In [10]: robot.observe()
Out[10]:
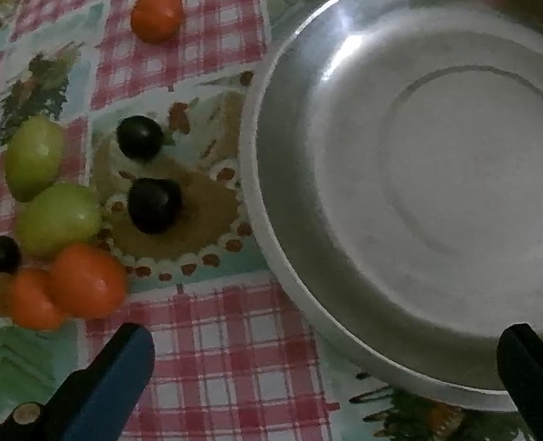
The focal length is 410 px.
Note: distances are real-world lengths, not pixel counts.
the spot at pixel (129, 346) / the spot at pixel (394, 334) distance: 102 mm
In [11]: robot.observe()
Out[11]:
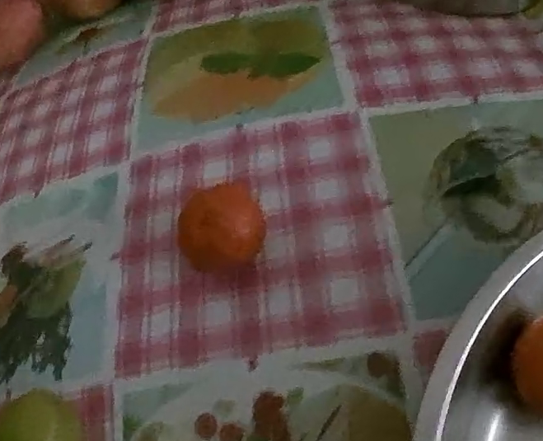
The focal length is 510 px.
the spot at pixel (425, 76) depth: 263 mm
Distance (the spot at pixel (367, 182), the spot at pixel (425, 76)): 82 mm
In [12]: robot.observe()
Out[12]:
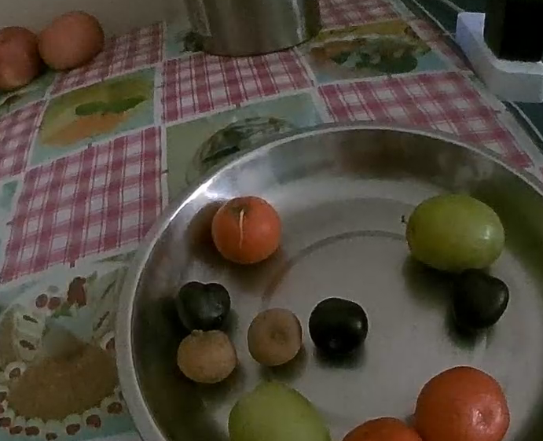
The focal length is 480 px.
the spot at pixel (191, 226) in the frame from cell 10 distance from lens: 202 mm
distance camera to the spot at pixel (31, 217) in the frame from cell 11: 269 mm
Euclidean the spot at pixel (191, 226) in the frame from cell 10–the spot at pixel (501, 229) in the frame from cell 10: 151 mm
